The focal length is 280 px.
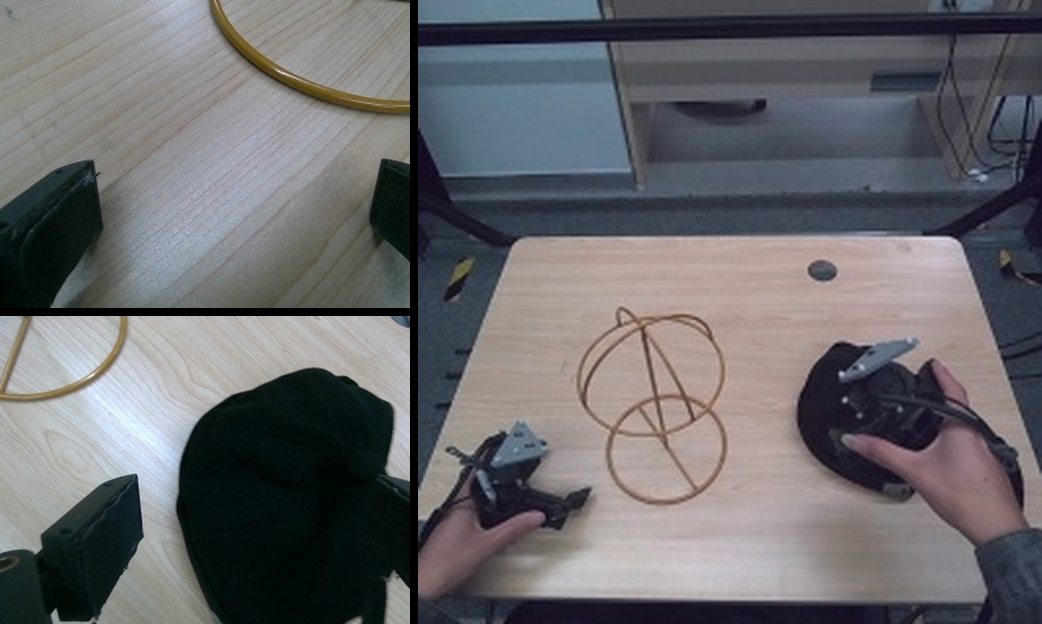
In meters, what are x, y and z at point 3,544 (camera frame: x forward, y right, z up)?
(0.209, -0.142, -0.053)

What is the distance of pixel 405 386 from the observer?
0.29 m

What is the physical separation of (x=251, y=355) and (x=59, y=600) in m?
0.26

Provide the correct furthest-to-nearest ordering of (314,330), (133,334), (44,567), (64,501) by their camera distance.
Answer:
(314,330) > (133,334) > (64,501) > (44,567)

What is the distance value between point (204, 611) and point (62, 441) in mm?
173

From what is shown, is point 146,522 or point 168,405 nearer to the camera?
point 146,522

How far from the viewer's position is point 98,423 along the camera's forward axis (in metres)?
0.24

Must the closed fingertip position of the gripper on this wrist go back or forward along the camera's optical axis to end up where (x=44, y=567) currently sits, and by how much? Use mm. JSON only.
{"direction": "back", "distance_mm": 46}

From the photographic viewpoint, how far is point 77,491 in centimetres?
22.3

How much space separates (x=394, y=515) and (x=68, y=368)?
0.856 feet

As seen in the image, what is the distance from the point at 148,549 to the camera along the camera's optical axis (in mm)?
218

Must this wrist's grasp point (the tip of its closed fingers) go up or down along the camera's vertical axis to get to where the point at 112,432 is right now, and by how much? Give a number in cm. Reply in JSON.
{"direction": "up", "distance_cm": 3.8}

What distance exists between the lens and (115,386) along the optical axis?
24.7 cm

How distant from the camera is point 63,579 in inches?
2.56

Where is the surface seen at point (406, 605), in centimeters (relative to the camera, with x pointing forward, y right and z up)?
(23.1, 18.0, -12.1)

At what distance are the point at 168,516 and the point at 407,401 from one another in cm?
27.8

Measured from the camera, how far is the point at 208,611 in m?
0.21

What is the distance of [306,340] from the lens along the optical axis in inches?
11.18

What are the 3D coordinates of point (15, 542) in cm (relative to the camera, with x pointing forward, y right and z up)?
(21.0, -13.4, -5.2)

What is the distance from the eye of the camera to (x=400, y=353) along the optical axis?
29.6 cm

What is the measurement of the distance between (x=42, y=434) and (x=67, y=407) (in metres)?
0.03

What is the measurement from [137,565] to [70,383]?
16.0 centimetres

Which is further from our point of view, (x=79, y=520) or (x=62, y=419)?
(x=62, y=419)

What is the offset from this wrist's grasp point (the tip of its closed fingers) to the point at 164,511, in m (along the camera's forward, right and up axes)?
(0.115, -0.051, -0.027)

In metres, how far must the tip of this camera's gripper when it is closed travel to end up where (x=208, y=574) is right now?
0.11

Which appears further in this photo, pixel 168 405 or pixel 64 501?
pixel 168 405

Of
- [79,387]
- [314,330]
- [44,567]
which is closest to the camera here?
[44,567]
